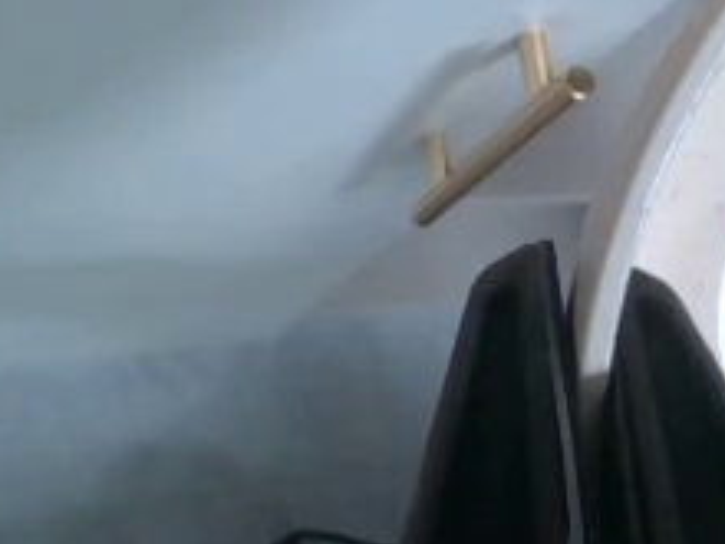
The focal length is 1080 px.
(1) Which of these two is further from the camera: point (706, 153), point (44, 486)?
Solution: point (44, 486)
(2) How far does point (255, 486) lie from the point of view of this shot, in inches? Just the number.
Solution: 35.0
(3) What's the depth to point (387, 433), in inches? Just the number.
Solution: 36.3
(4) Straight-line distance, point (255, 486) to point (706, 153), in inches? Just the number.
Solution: 30.7
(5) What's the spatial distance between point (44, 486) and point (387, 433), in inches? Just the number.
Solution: 10.8
